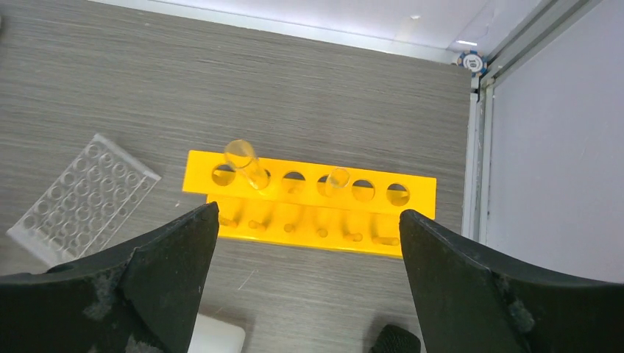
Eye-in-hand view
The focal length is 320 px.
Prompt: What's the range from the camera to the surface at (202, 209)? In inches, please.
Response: 5.3 inches

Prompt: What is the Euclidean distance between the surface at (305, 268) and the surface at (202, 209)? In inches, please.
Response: 9.7 inches

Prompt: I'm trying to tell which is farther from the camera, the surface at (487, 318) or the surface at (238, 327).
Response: The surface at (238, 327)

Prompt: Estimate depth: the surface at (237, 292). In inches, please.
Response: 13.9 inches

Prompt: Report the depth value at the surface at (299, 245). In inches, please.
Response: 14.0 inches

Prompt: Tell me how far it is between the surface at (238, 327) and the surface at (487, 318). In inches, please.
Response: 11.6 inches

